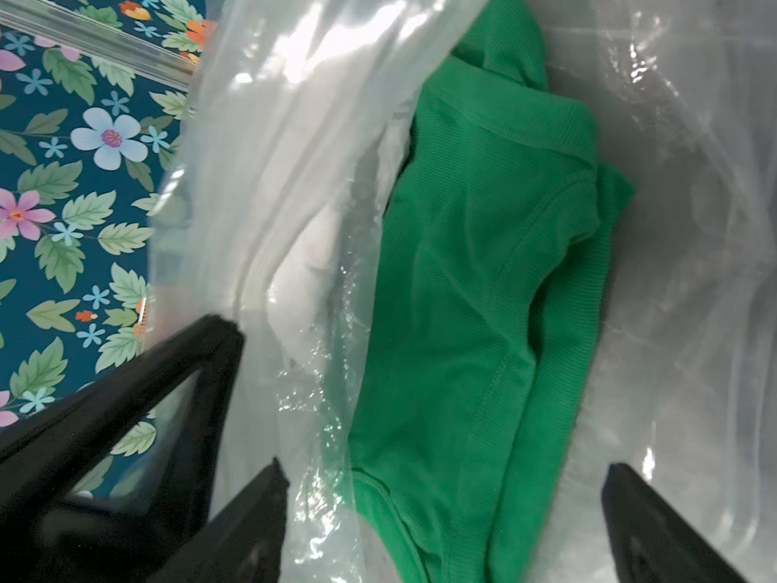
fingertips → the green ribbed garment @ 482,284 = 100 mm.
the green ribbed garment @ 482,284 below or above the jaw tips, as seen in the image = Above.
